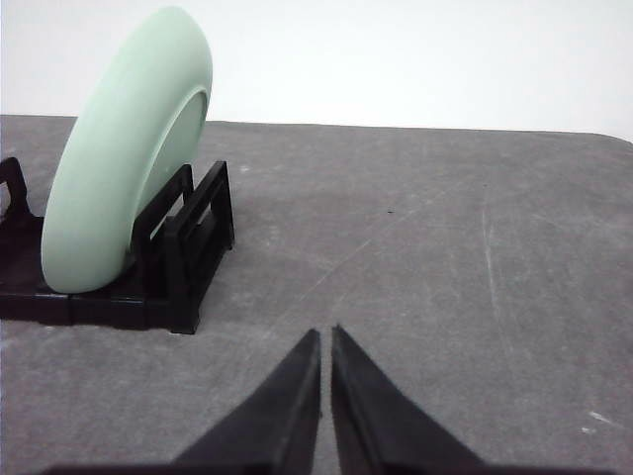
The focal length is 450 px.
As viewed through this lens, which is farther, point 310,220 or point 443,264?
point 310,220

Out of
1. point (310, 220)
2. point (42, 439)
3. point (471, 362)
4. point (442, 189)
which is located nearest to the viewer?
point (42, 439)

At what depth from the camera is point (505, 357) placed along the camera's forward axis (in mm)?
289

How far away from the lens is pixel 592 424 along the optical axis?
0.248m

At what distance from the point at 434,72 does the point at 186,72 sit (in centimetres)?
48.3

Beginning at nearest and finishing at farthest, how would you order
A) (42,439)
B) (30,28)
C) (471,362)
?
(42,439) → (471,362) → (30,28)

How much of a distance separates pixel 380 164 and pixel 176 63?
35.4 cm

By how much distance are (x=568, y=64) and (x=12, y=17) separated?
795 mm

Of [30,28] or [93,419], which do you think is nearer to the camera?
[93,419]

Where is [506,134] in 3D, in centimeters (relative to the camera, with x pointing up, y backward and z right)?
(15.6, -68.7, 27.8)

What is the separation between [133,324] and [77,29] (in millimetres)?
539

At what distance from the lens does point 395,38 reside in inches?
24.86

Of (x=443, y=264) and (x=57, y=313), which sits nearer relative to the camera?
(x=57, y=313)

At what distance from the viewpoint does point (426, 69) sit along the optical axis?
651 mm

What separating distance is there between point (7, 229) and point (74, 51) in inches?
15.66

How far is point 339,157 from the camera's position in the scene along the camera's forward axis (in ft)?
1.931

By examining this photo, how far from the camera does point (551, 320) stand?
32.1 cm

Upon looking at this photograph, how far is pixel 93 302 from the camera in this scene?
296 mm

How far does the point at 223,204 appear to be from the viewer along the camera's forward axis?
367 mm

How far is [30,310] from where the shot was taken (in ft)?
0.995

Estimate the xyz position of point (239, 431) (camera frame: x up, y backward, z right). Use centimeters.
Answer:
(-3.3, -7.5, -1.4)

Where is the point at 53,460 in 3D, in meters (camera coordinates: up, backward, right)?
(-0.111, -0.222, -0.135)

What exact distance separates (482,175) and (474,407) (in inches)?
13.87
